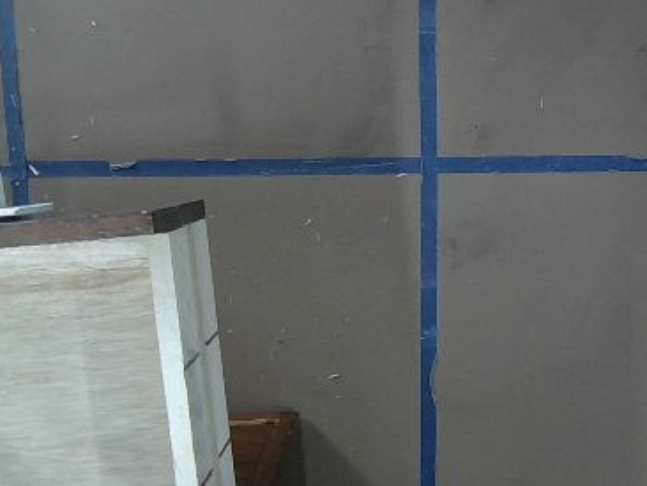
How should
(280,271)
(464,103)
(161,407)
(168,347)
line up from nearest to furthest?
(168,347) → (161,407) → (464,103) → (280,271)

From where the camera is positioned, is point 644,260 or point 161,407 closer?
point 161,407

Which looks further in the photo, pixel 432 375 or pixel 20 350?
pixel 432 375

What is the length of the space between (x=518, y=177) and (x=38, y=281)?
268 mm

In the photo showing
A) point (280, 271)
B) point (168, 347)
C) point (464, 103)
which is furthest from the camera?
point (280, 271)

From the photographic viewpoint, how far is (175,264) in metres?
0.339

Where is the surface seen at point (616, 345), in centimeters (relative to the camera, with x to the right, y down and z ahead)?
(18.1, 6.4, 49.3)

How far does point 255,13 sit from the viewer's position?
478 millimetres

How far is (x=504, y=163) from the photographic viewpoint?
48.0cm

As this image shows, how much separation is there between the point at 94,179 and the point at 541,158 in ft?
0.875

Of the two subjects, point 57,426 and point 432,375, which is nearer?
point 57,426

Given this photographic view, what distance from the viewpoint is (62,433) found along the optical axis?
0.399m

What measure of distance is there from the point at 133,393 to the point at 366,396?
170mm

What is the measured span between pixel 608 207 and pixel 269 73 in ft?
0.710

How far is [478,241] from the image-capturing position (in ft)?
1.607

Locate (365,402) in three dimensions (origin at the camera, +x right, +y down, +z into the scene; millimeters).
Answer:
(26, 100, 516)

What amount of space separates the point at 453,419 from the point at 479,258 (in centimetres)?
10.5

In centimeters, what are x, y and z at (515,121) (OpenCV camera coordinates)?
(11.3, -7.2, 47.4)

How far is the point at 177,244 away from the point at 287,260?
166mm

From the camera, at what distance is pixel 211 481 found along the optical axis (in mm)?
362

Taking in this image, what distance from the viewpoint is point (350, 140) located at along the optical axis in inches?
19.14

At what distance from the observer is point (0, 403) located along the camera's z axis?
399 mm

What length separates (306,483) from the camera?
53.0 centimetres
